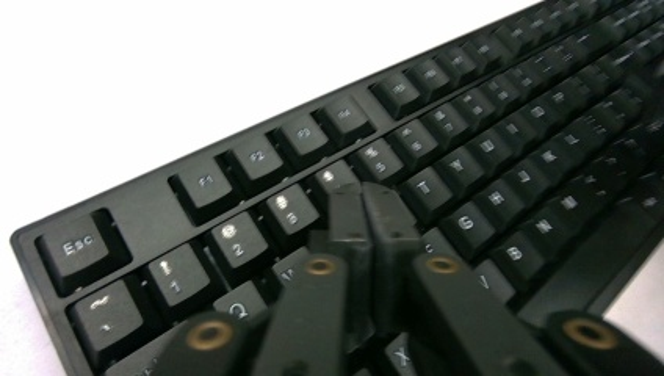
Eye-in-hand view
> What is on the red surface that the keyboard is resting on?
The surface around the keyboard is white, not red, and only the keyboard is seen resting on it.
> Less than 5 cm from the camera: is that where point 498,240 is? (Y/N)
N
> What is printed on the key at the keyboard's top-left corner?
It is marked "Esc" in light lettering.
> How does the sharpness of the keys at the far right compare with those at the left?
The far right keys are blurrier.
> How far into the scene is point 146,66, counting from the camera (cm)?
14.9 cm
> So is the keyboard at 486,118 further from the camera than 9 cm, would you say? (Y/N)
Y
